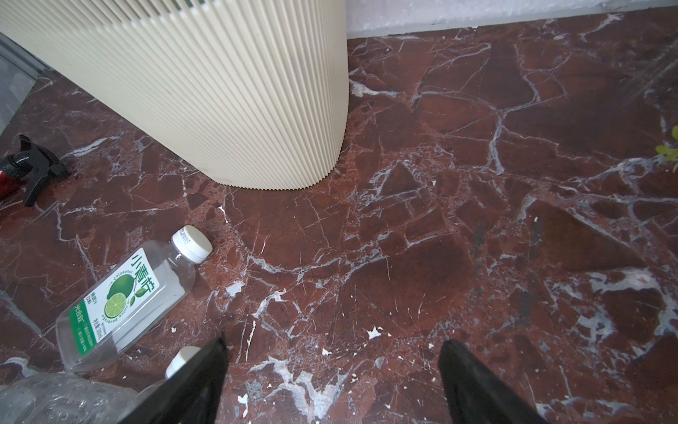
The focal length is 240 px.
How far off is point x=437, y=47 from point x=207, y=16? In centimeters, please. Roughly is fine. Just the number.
34
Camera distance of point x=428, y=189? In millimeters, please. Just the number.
271
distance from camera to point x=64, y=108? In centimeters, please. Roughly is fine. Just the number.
44
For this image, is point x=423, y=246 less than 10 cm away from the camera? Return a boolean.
false
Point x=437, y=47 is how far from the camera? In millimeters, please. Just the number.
341
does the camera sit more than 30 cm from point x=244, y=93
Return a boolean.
false
